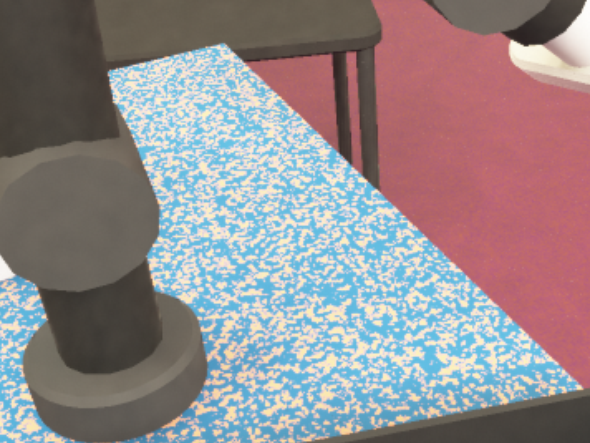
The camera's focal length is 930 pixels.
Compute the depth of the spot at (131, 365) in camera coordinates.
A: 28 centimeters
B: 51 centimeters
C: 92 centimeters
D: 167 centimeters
B: 51 centimeters
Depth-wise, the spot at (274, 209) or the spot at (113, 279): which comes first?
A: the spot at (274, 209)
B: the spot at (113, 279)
B: the spot at (113, 279)
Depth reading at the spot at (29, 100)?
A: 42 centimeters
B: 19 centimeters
A: 42 centimeters
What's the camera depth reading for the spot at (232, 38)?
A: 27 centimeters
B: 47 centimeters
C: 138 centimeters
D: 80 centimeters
C: 138 centimeters
